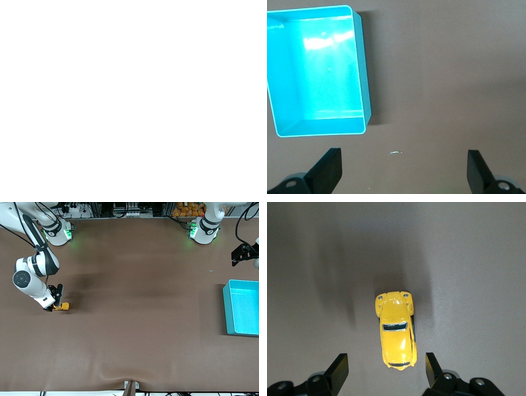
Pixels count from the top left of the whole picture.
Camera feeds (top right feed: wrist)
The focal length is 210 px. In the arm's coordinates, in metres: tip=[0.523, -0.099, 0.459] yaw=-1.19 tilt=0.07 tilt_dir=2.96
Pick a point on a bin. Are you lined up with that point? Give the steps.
Bin: pixel (362, 85)
Spot straight below the gripper: (420, 79)
Error right in the picture ≈ -0.154 m
Error up in the picture ≈ -0.006 m
Picture right, in the arm's axes = (cos(yaw), sin(yaw)) = (cos(-1.19), sin(-1.19)) = (0.372, -0.928)
Picture up, in the arm's axes = (-sin(yaw), cos(yaw)) = (0.928, 0.372)
Move = error right × picture right + error up × picture up = -0.154 × (0.372, -0.928) + (-0.006) × (0.928, 0.372) = (-0.063, 0.141) m
Target = tip + move = (0.523, -0.099) + (-0.063, 0.141) = (0.460, 0.042) m
Distance to move = √((-0.063)² + 0.141²) = 0.154 m
Lined up (within 0.02 m)? 0.154 ≥ 0.02, so no
